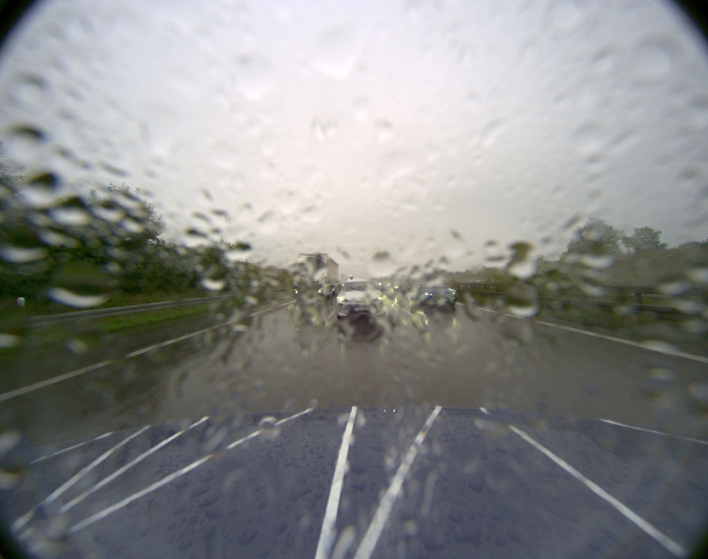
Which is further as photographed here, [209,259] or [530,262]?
[530,262]

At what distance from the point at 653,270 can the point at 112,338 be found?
157ft

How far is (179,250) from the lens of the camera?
59.8ft

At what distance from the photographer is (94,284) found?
12542 millimetres

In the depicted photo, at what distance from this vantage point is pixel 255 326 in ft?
31.1

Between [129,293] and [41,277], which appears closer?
[41,277]

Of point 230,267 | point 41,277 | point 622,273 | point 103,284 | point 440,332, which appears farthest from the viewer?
point 622,273

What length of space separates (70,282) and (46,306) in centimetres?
130

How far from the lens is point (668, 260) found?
96.0ft

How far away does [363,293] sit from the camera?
436 inches

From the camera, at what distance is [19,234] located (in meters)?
9.31

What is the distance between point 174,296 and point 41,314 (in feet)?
22.9

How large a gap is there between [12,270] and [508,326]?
2036 centimetres

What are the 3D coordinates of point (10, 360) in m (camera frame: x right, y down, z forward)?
(-8.66, 1.97, 6.25)

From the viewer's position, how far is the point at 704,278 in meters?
22.9

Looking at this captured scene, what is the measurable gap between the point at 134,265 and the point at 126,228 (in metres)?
2.15

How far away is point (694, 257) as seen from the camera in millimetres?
27265

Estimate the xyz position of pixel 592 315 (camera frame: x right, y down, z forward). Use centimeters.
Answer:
(713, 99, 747)

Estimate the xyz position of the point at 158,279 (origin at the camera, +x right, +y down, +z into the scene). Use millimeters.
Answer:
(-12430, -154, 15723)

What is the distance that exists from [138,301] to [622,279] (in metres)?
47.2

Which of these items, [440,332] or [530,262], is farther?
[530,262]

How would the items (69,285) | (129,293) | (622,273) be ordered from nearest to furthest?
(69,285)
(129,293)
(622,273)

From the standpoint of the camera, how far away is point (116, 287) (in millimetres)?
13643
